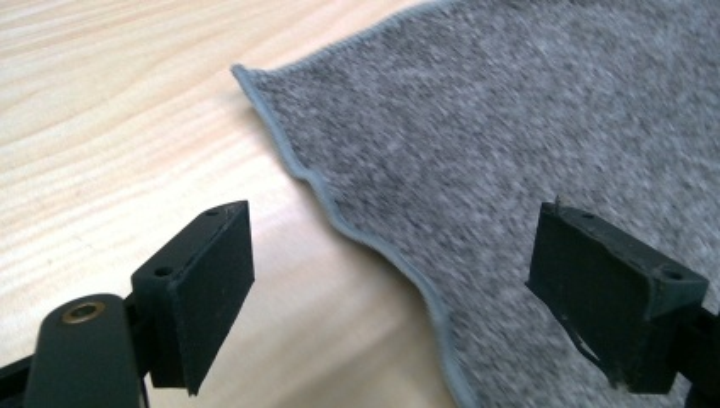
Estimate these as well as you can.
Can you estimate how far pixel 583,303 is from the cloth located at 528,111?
12.5 cm
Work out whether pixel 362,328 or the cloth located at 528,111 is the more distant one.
the cloth located at 528,111
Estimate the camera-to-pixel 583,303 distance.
7.8 cm
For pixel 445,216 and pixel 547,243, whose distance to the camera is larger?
pixel 445,216
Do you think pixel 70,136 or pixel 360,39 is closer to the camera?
pixel 70,136
